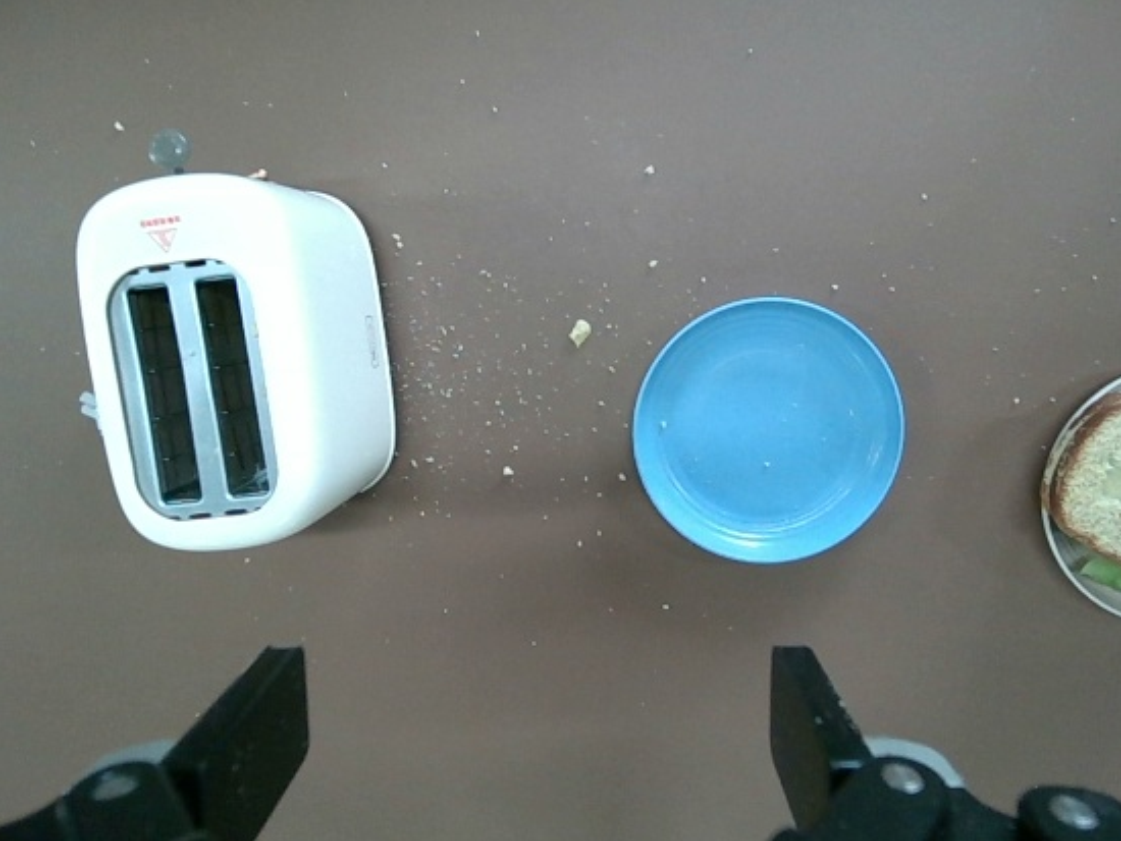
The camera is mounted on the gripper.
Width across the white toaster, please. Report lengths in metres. 0.189 m
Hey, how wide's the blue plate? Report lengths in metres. 0.197 m
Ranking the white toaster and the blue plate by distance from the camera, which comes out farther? The blue plate
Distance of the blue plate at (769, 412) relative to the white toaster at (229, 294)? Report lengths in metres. 0.379 m
